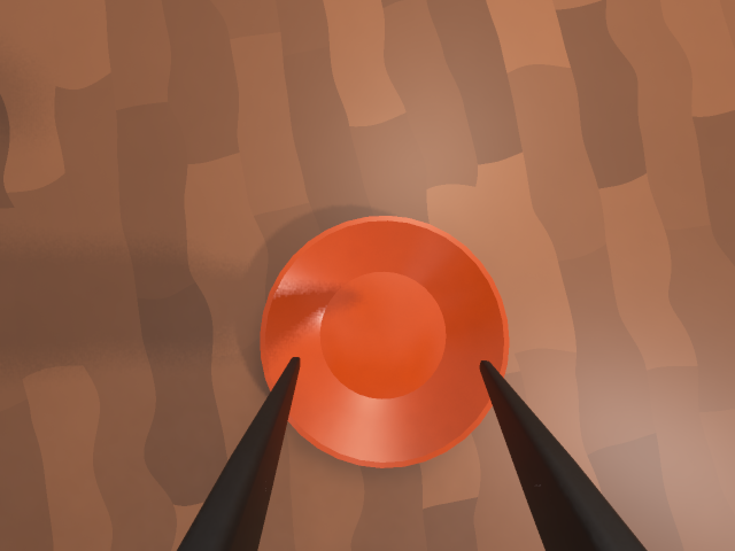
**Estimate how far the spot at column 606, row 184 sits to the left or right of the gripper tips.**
I need to move sideways to line up with the spot at column 606, row 184, and the move is 14.9 cm right.

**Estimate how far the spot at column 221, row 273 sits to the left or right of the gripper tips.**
I need to move sideways to line up with the spot at column 221, row 273, and the move is 10.5 cm left.

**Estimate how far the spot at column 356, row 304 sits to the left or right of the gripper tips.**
I need to move sideways to line up with the spot at column 356, row 304, and the move is 1.7 cm left.

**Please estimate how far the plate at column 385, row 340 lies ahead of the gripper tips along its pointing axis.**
Projected onto the approach axis, the distance from the fingertips to the plate at column 385, row 340 comes to 5.2 cm.

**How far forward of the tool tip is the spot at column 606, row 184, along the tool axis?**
In the gripper's forward direction, the gap from the tips to the spot at column 606, row 184 measures 10.7 cm.

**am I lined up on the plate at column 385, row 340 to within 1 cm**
No

